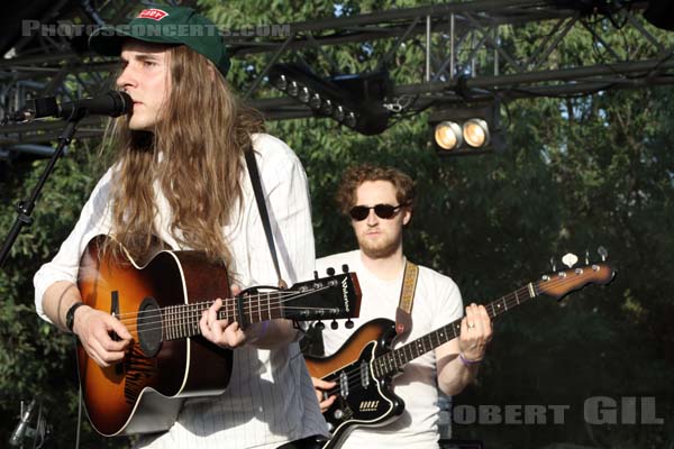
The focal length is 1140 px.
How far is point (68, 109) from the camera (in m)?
3.146
